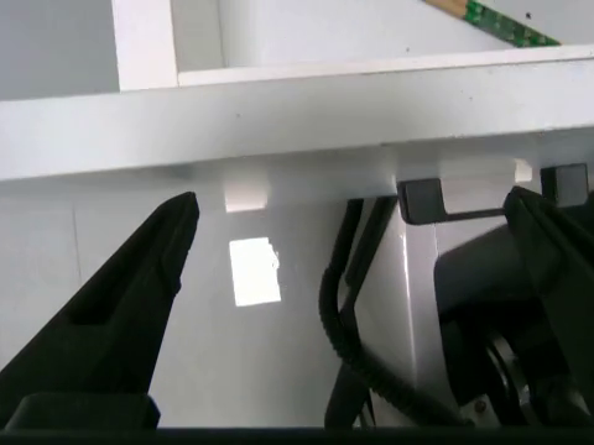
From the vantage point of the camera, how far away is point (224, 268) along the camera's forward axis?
22.29 inches

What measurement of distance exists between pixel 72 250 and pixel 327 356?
0.388 meters

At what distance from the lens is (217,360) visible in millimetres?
581

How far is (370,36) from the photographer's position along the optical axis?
0.867 ft

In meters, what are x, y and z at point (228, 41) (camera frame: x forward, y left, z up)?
(0.259, 0.043, 0.115)

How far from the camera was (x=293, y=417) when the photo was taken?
592 millimetres

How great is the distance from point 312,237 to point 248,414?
0.909ft

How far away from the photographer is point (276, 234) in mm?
562

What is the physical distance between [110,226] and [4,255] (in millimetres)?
153

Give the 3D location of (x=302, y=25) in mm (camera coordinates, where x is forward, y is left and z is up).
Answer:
(264, -4, 129)

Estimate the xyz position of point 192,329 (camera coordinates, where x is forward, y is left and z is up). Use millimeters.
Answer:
(579, 147, -153)

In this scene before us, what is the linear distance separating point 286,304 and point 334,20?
1.294ft

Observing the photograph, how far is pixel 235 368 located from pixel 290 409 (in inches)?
3.99

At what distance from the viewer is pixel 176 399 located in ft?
1.917

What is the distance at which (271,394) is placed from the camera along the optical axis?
0.583m

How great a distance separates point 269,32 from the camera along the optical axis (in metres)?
0.261

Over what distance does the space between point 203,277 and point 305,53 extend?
0.385m

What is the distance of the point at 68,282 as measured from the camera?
580 mm
